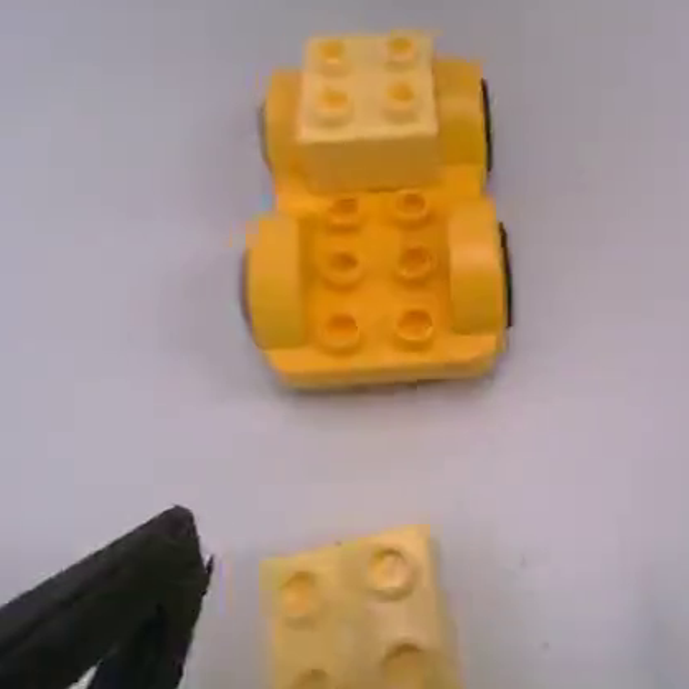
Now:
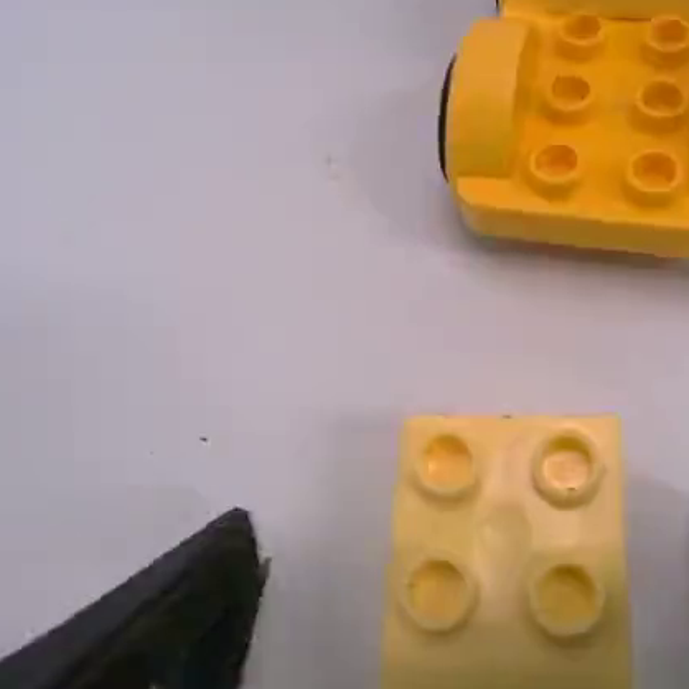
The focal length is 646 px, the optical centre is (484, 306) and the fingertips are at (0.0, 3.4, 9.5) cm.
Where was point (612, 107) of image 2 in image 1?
[377, 271]
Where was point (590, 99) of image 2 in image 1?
[359, 269]
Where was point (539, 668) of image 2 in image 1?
out of view
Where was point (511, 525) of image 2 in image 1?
[356, 626]
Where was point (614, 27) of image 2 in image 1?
[371, 198]
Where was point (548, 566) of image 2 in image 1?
[388, 649]
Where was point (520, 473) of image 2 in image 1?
[355, 586]
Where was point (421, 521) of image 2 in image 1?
[290, 644]
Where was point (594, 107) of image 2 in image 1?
[363, 274]
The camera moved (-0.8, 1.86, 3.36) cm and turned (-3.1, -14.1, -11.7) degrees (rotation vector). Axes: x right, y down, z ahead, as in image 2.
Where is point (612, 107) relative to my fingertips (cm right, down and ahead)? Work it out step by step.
In image 1: (377, 271)
Lens distortion: small
With the camera's turn undone = (377, 271) rotated by (3.1, 14.1, 11.7) degrees = (549, 232)
Shift in y = 232 − 107 = 125 px
Pixels from centre = 232 − 306 = -74 px
Depth = (focal length × move down − pixels from centre × move ahead) / shift = (646 × 1.86 − (-74) × 3.36) / 125 = (1201.56 − (-248.64)) / 125 = 1450.2 / 125 = 11.6 cm
Right of the camera = (x − centre x) × depth / focal length = (612 − 484) × 11.6 / 646 = 2.3 cm
Down from the camera = (y − centre y) × depth / focal length = (107 − 306) × 11.6 / 646 = -3.6 cm
From the fingertips = (right, down, depth) − fingertips = (2.3, -3.6, 11.6) − (0.0, 3.4, 9.5) = (2.3, -7.0, 2.1) cm
Is that point where the fingertips would close? no
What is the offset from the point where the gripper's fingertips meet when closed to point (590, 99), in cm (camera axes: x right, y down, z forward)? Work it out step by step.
In image 1: (359, 269)
Lens distortion: small
With the camera's turn undone = (359, 269) rotated by (3.1, 14.1, 11.7) degrees = (532, 226)
Shift in y = 226 − 99 = 127 px
Pixels from centre = 226 − 306 = -80 px
Depth = (focal length × move down − pixels from centre × move ahead) / shift = (646 × 1.86 − (-80) × 3.36) / 127 = (1201.56 − (-268.8)) / 127 = 1470.36 / 127 = 11.6 cm
Right of the camera = (x − centre x) × depth / focal length = (590 − 484) × 11.6 / 646 = 1.9 cm
Down from the camera = (y − centre y) × depth / focal length = (99 − 306) × 11.6 / 646 = -3.7 cm
From the fingertips = (right, down, depth) − fingertips = (1.9, -3.7, 11.6) − (0.0, 3.4, 9.5) = (1.9, -7.1, 2.1) cm
Is that point where the fingertips would close? no
